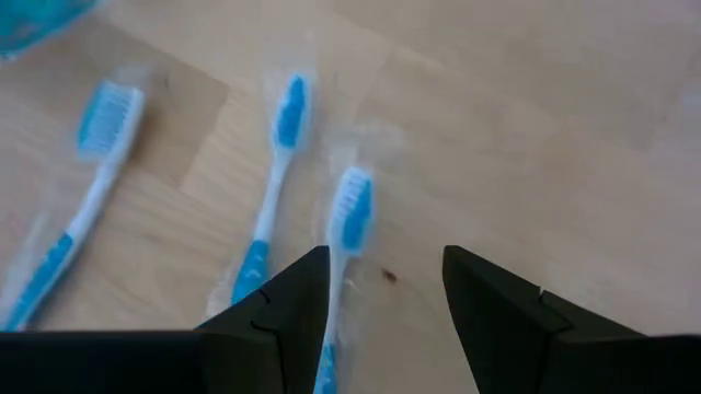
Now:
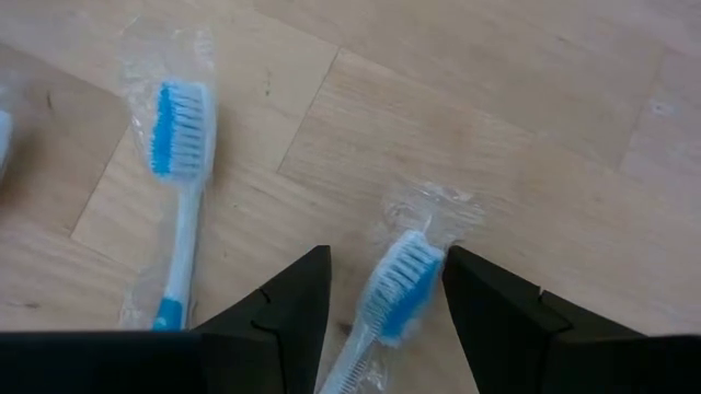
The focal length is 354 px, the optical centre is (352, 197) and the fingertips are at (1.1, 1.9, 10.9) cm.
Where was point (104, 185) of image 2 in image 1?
[205, 149]
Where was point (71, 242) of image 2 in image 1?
[178, 192]
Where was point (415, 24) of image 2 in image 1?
[460, 24]
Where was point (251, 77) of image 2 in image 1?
[322, 66]
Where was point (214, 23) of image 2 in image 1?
[299, 20]
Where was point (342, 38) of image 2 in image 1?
[398, 36]
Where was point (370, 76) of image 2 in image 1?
[418, 67]
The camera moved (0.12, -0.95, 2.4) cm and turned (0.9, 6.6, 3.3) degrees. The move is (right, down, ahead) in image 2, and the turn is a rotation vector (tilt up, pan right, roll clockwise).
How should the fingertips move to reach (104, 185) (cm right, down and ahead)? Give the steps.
Match in image 1: (205, 149)
Lens distortion: small
Without the rotation = (205, 149) rotated by (-0.9, -6.6, -3.3) degrees = (152, 162)
Shift in x = 152 − 104 = 48 px
Pixels from centre = 152 − 352 = -200 px
Depth = (focal length × move right − pixels from centre × move ahead) ÷ shift = (354 × 0.12 − (-200) × 2.4) ÷ 48 = (42.48 − (-480)) ÷ 48 = 522.48 ÷ 48 = 10.9 cm
Right of the camera = (x − centre x) × depth ÷ focal length = (104 − 352) × 10.9 ÷ 354 = -7.6 cm
Down from the camera = (y − centre y) × depth ÷ focal length = (185 − 197) × 10.9 ÷ 354 = -0.4 cm
From the fingertips = (right, down, depth) − fingertips = (-7.6, -0.4, 10.9) − (1.1, 1.9, 10.9) = (-8.7, -2.3, 0.0) cm
Between the fingers? no
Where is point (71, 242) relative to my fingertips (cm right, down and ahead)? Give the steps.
Match in image 1: (178, 192)
Lens distortion: small
Without the rotation = (178, 192) rotated by (-0.9, -6.6, -3.3) degrees = (124, 209)
Shift in x = 124 − 71 = 53 px
Pixels from centre = 124 − 352 = -228 px
Depth = (focal length × move right − pixels from centre × move ahead) ÷ shift = (354 × 0.12 − (-228) × 2.4) ÷ 53 = (42.48 − (-547.2)) ÷ 53 = 589.68 ÷ 53 = 11.1 cm
Right of the camera = (x − centre x) × depth ÷ focal length = (71 − 352) × 11.1 ÷ 354 = -8.8 cm
Down from the camera = (y − centre y) × depth ÷ focal length = (242 − 197) × 11.1 ÷ 354 = 1.4 cm
From the fingertips = (right, down, depth) − fingertips = (-8.8, 1.4, 11.1) − (1.1, 1.9, 10.9) = (-9.9, -0.5, 0.2) cm
Between the fingers? no
